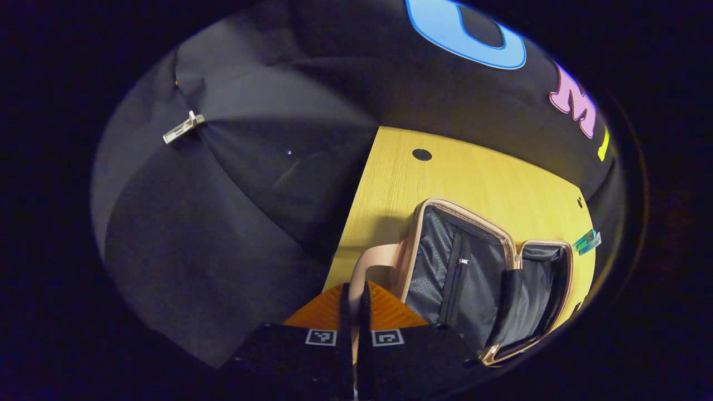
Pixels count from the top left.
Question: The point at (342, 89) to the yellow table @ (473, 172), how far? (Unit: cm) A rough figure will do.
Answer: 43 cm

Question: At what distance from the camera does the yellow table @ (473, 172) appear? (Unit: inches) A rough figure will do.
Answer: 17 in

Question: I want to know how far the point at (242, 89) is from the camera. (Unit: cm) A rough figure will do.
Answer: 24 cm

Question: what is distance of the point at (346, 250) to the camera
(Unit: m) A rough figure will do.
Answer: 0.32 m

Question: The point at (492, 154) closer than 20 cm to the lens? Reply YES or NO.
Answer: NO

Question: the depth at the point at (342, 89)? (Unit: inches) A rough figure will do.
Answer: 14 in

